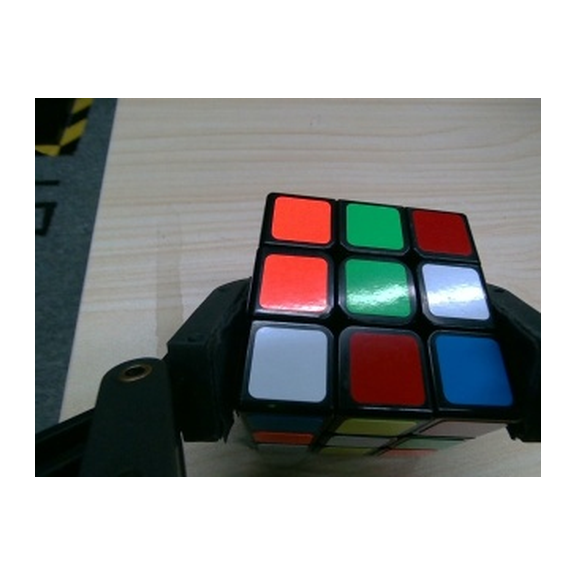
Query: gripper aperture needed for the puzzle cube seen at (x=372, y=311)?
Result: 55 mm.
